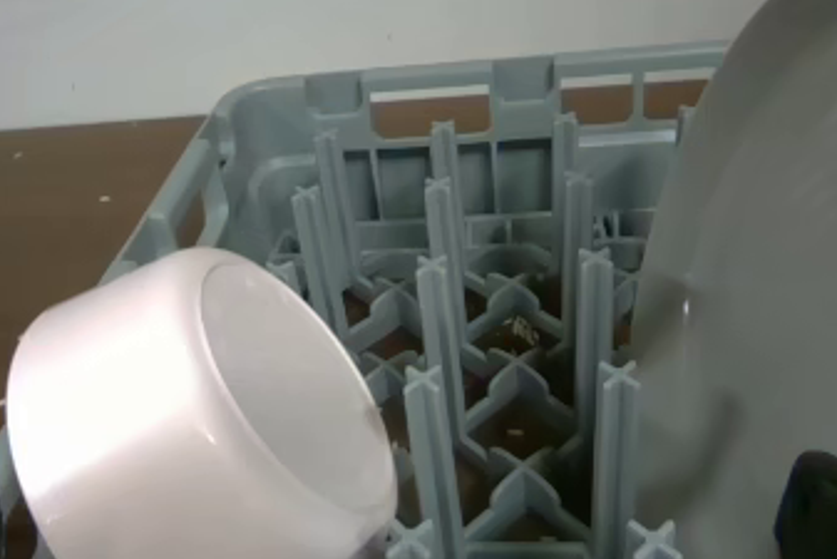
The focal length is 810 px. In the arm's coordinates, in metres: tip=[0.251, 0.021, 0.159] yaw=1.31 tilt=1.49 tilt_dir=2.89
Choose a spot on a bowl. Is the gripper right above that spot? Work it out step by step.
Bowl: at (199, 433)
Going straight down, the gripper lands: below the image
Gap right in the image: about -0.050 m
Gap up in the image: about 0.071 m
Image right, in the arm's axes = (cos(yaw), sin(yaw)) = (cos(1.31), sin(1.31)) = (0.258, 0.966)
Image up, in the arm's axes = (-sin(yaw), cos(yaw)) = (-0.966, 0.258)
Move = gap right * image right + gap up * image up = -0.050 * (0.258, 0.966) + 0.071 * (-0.966, 0.258) = (-0.081, -0.030) m
New position = tip + move = (0.251, 0.021) + (-0.081, -0.030) = (0.170, -0.009) m
Distance to move = sqrt((-0.081)^2 + (-0.030)^2) = 0.086 m
Lined up (within 0.02 m)? 0.086 >= 0.02, so no
